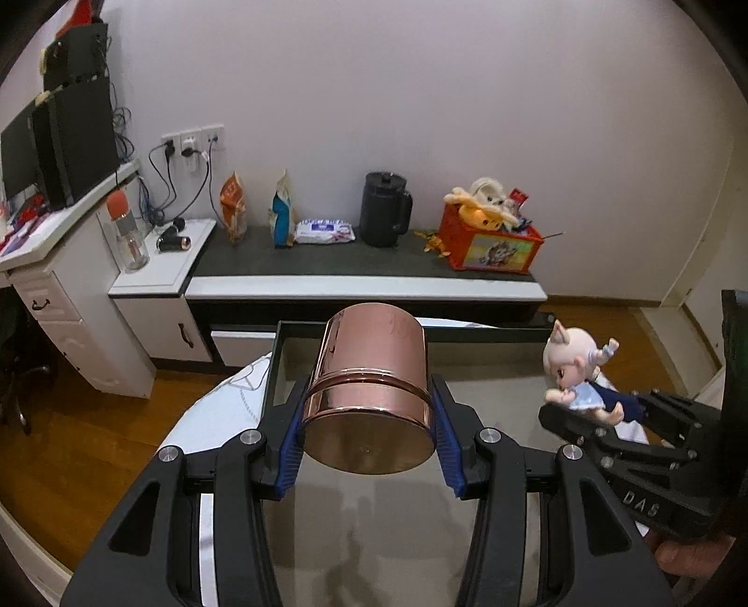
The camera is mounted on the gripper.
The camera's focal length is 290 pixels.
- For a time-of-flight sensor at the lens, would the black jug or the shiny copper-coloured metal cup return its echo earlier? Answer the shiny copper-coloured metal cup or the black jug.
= the shiny copper-coloured metal cup
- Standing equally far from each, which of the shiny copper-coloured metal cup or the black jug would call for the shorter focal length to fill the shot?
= the black jug
